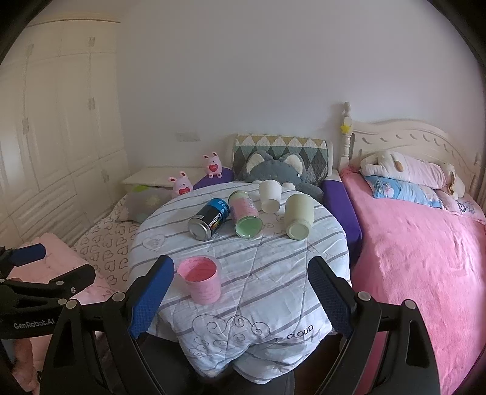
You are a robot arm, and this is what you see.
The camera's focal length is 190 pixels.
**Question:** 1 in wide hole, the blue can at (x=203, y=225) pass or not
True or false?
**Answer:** False

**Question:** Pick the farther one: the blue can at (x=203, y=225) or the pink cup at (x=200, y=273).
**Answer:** That would be the blue can.

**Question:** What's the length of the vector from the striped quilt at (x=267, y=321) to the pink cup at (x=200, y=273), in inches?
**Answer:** The distance is about 5.5 in.

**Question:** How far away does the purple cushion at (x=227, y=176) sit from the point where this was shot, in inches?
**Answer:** 48.2 in from the camera.

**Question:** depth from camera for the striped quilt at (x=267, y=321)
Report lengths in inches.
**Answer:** Depth: 10.0 in.

